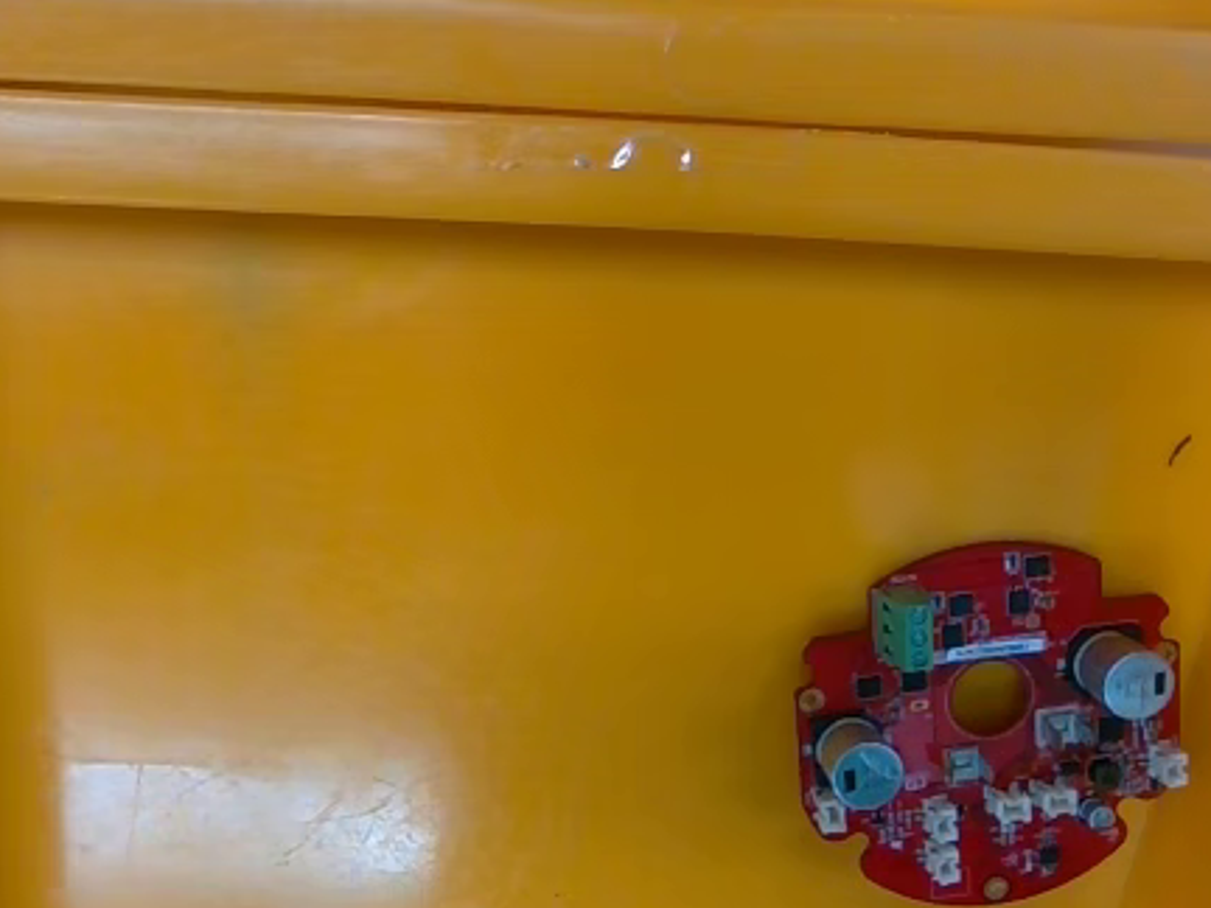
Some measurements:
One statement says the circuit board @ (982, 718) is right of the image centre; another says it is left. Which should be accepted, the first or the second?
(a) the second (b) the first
(b) the first
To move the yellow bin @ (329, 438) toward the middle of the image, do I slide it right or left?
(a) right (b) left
(a) right
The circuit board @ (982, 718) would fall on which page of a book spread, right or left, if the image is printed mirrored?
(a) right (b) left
(b) left
